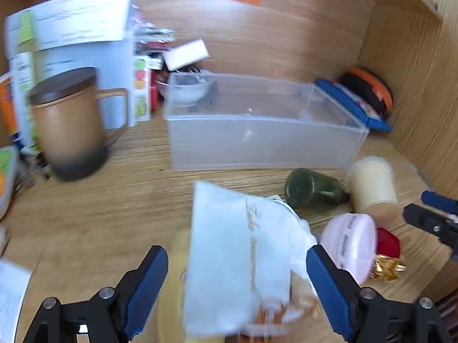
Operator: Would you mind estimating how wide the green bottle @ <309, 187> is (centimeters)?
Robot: 3.8
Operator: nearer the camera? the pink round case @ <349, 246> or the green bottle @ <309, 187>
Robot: pink round case
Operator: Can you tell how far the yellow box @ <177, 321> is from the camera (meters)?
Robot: 0.125
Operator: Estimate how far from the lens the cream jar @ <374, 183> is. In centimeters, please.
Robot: 20.9
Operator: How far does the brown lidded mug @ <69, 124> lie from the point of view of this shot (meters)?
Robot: 0.164
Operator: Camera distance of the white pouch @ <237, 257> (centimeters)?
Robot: 13.4
